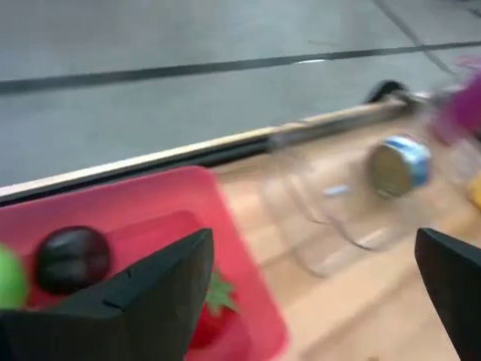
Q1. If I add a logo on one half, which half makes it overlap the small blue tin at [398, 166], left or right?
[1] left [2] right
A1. 2

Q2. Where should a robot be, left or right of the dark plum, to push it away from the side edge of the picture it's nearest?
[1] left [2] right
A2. 1

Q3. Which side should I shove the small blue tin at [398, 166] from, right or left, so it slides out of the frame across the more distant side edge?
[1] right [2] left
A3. 1

